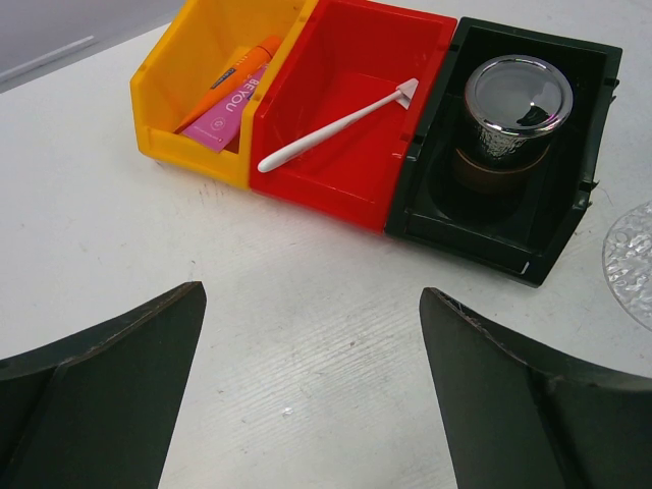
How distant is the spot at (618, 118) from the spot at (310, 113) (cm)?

27.9 centimeters

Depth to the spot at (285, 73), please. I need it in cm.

31.9 centimeters

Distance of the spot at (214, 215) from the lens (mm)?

371 millimeters

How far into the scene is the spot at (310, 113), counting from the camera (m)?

0.379 meters

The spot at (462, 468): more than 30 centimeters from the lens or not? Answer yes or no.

no

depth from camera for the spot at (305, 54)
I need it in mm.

334 millimeters

